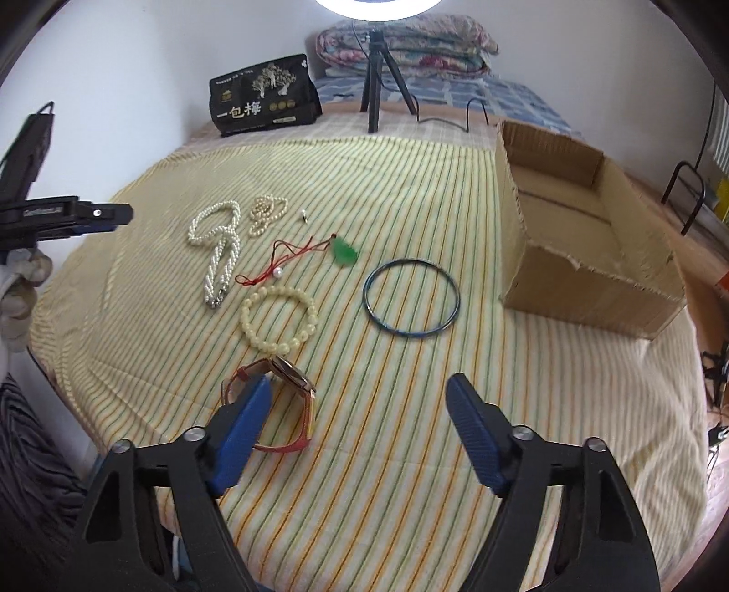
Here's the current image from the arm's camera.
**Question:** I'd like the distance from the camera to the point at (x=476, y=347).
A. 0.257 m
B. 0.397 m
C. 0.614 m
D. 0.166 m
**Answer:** D

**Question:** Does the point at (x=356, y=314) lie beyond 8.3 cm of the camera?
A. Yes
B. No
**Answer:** A

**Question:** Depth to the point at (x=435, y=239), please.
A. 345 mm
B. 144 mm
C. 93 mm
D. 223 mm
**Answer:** D

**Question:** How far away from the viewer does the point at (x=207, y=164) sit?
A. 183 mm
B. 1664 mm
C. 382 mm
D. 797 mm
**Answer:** C

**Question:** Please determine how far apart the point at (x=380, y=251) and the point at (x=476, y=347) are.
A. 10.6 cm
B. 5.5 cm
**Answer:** A

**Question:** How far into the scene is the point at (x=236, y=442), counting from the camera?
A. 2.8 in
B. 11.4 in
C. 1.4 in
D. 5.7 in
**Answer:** A

